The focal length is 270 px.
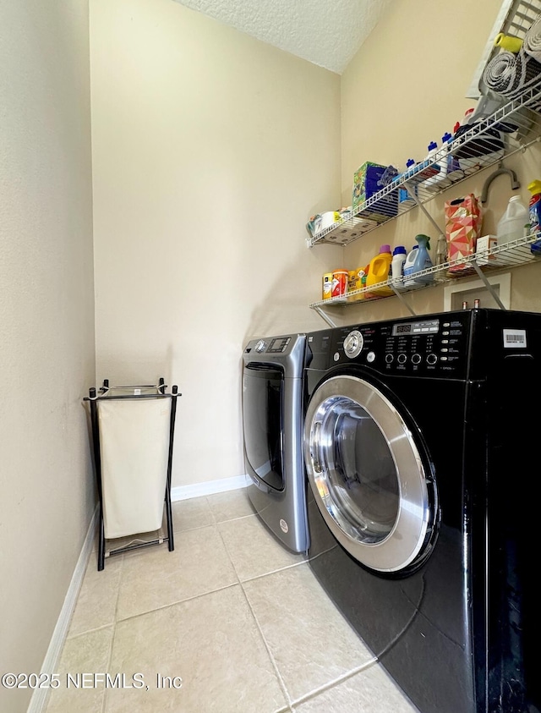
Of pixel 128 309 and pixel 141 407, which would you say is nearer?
pixel 141 407

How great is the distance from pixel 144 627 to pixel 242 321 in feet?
4.79

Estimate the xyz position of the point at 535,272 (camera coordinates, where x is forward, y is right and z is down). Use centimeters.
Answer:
(105, 101, -32)

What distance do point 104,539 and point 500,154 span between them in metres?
2.28

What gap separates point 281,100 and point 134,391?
7.06ft

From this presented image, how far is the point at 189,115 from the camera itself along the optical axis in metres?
1.66

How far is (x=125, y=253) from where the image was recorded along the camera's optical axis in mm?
1530

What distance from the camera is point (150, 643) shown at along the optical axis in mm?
856

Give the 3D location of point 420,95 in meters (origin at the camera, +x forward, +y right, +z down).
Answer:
(1.44, 0.79, -1.37)

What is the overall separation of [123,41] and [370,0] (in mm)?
1446

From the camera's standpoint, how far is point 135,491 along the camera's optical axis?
1.22 meters

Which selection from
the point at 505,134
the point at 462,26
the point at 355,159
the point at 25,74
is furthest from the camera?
the point at 355,159

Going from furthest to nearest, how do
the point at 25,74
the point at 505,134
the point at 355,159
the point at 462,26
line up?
the point at 355,159 > the point at 462,26 > the point at 505,134 > the point at 25,74

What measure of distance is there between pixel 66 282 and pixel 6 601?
2.92 ft

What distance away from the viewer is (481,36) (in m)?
1.17

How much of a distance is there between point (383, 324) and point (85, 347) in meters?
1.26

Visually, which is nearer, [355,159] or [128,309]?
[128,309]

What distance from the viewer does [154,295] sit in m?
1.59

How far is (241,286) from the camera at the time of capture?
1.80m

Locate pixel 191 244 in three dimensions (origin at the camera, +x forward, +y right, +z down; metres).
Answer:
(1.67, -0.48, -0.68)

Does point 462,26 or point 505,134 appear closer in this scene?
point 505,134

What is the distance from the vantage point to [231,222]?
1768 mm

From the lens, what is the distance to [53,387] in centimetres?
84
